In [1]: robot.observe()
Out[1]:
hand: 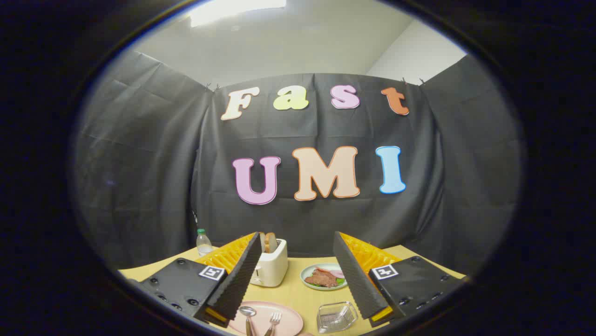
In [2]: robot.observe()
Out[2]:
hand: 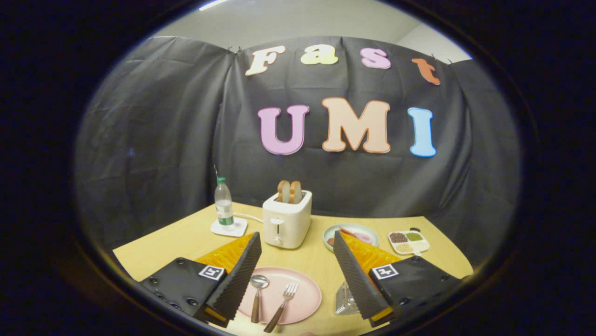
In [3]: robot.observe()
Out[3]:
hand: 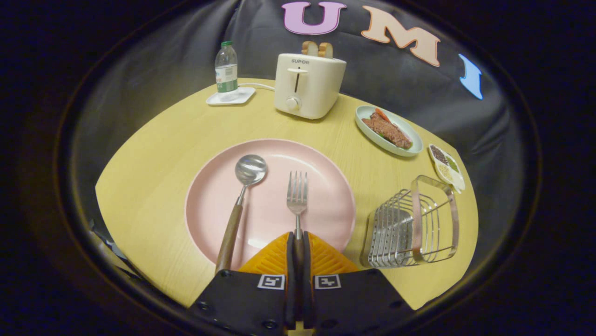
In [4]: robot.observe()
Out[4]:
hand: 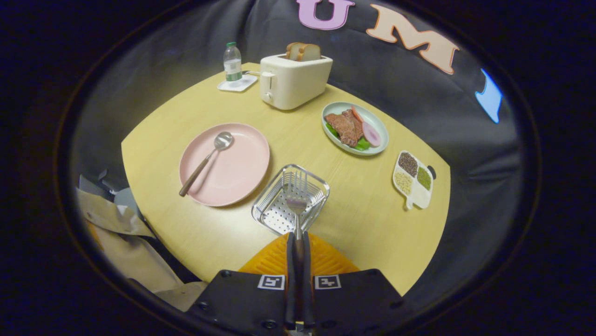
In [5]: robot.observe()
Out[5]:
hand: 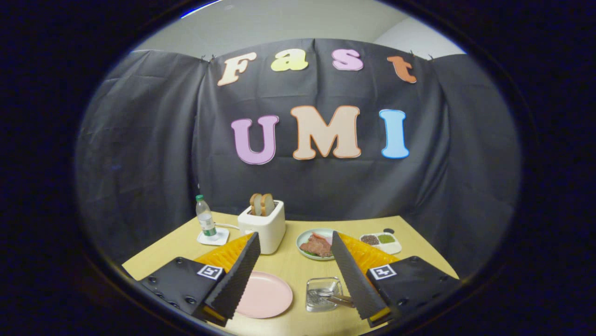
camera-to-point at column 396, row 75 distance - 56.1 centimetres.
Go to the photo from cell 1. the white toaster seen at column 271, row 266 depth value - 38.1 centimetres.
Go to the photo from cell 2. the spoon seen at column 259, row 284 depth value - 25.2 centimetres.
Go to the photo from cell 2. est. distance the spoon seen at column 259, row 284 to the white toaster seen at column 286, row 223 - 21.9 centimetres.
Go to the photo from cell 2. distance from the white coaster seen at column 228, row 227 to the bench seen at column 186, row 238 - 17.9 centimetres.
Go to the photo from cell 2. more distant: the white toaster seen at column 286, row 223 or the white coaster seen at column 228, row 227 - The white coaster.
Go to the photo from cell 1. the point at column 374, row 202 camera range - 70.3 centimetres.
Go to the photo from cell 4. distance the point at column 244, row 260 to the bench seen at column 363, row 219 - 25.7 centimetres.
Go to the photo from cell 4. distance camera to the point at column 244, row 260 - 22.7 centimetres.
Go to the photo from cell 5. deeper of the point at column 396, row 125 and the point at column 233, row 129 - The point at column 233, row 129.
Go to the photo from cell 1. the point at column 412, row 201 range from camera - 65.0 centimetres.
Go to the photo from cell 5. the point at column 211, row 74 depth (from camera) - 73.0 centimetres.
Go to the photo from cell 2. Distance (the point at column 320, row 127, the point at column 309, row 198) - 41.4 centimetres.
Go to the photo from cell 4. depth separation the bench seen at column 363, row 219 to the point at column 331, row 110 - 11.3 centimetres.
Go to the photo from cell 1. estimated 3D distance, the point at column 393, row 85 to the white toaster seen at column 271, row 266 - 136.4 centimetres.
